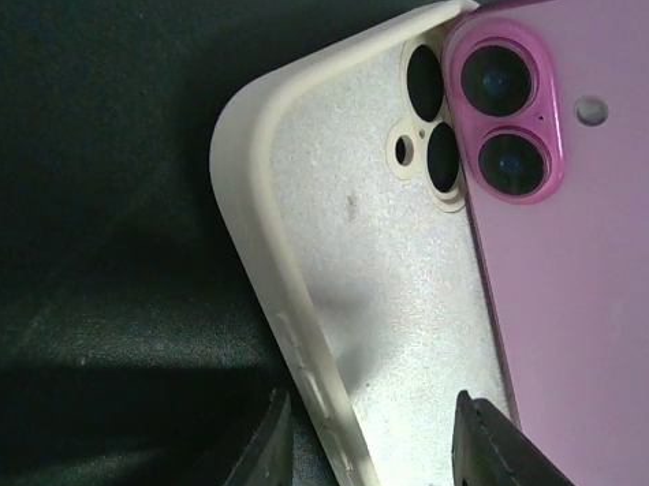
1. Say the depth of the surface at 179,215.
1. 41 mm
2. 81 mm
2
2. Estimate depth: the surface at 119,317.
1. 77 mm
2. 22 mm
3. 41 mm
1
3. Q: distance between the surface at 283,402 and the surface at 510,193?
1. 64 mm
2. 36 mm
3. 21 mm
1
4. farther from camera: the surface at 452,325 or the surface at 379,165?
1. the surface at 379,165
2. the surface at 452,325
2
5. How far is the surface at 510,193 from where the picture was taken?
1. 113 mm
2. 59 mm
1
6. Is the surface at 459,2 in excess of 170 mm from the lens?
1. Yes
2. No
2
